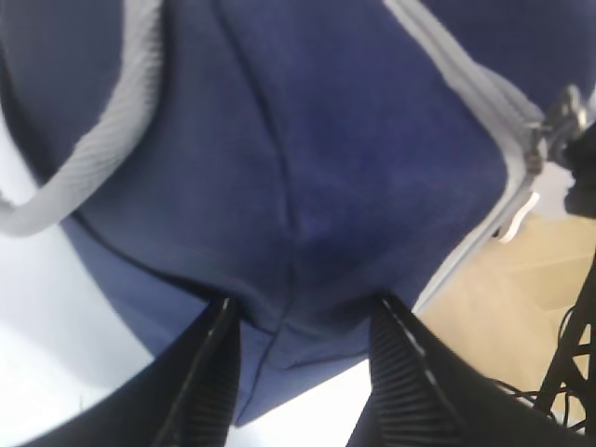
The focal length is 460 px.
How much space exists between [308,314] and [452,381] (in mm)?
47

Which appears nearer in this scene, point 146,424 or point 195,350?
point 146,424

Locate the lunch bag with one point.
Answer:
(307, 168)

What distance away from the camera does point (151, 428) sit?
0.063m

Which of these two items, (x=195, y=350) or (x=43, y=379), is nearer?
(x=195, y=350)

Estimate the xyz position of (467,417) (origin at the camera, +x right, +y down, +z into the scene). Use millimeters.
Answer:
(24, 30, 67)

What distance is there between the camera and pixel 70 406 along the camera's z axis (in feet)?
0.840

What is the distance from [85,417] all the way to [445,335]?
52.08 inches

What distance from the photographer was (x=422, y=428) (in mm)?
79

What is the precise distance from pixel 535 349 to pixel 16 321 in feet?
4.772

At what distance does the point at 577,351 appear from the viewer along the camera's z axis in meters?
0.509

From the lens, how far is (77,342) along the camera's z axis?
0.266m

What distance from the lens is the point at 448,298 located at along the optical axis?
1310mm

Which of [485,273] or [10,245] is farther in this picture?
[485,273]

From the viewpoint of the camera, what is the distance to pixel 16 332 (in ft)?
0.841

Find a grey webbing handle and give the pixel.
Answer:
(103, 150)

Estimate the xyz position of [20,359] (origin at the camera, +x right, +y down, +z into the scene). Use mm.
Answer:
(-152, 83, 254)

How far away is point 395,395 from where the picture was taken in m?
0.097
